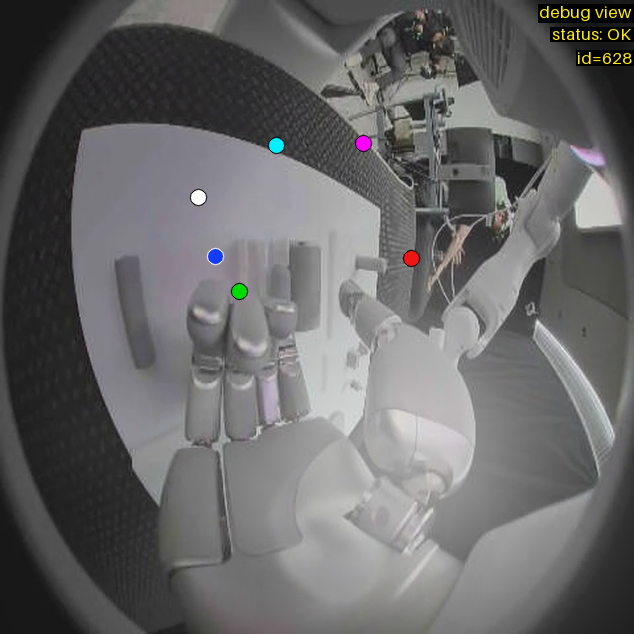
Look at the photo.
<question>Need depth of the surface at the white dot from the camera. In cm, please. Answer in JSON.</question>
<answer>{"answer_cm": 9.6}</answer>
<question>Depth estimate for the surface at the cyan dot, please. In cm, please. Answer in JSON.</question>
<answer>{"answer_cm": 13.2}</answer>
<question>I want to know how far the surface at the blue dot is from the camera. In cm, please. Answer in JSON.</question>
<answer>{"answer_cm": 11.4}</answer>
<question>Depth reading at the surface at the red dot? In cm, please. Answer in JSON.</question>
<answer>{"answer_cm": 55.7}</answer>
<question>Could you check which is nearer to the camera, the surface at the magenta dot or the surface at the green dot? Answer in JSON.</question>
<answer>{"answer": "surface at the green dot"}</answer>
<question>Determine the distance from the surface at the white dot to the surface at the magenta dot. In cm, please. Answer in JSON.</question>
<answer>{"answer_cm": 27.2}</answer>
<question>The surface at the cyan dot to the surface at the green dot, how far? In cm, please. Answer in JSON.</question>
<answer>{"answer_cm": 11.1}</answer>
